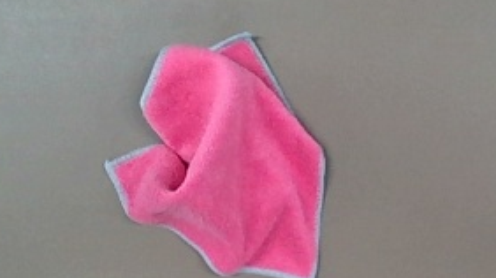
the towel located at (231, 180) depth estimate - 544 millimetres
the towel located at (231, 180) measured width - 158 millimetres
